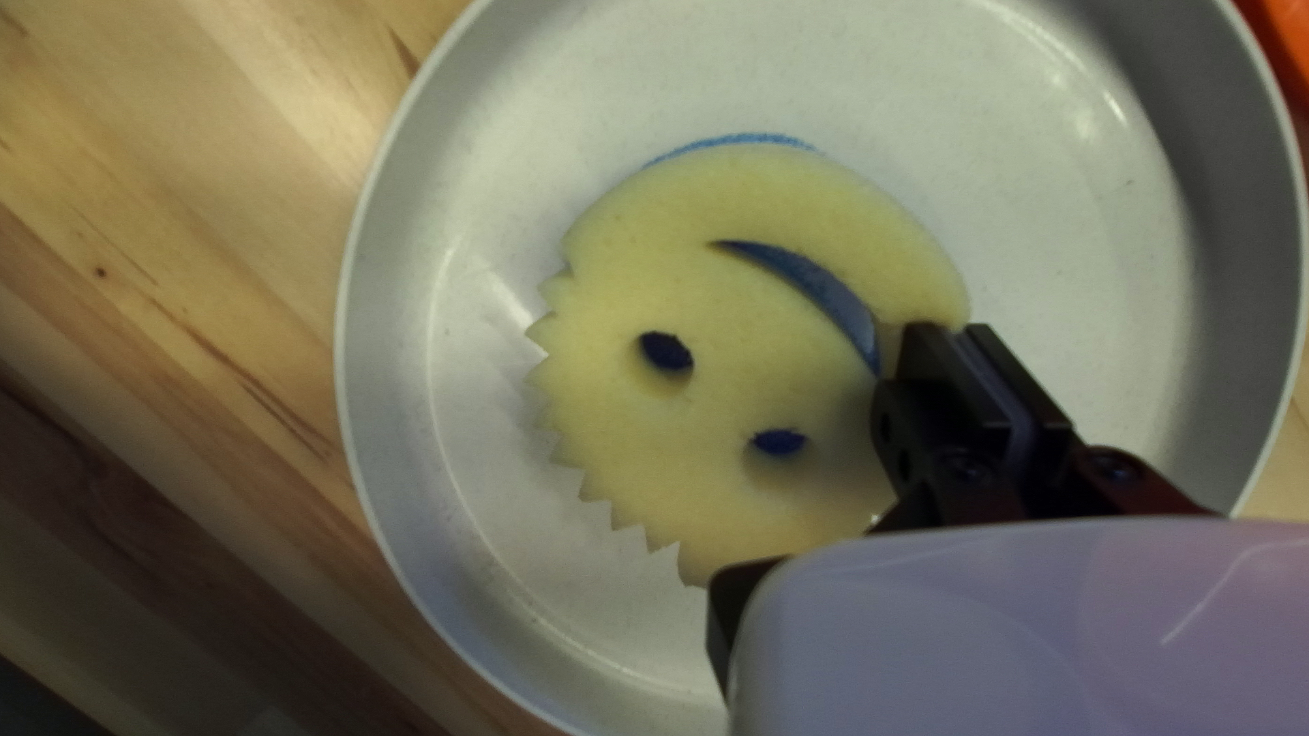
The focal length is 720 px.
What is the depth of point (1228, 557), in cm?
7.5
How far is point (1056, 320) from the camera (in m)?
0.208
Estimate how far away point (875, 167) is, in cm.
19.1
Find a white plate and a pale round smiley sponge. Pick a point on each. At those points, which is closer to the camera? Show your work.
White plate: pixel (1070, 126), depth ~ 19.0 cm
Pale round smiley sponge: pixel (697, 361), depth ~ 16.2 cm
Compare the depths: 16.2 < 19.0
Closer to the camera: pale round smiley sponge
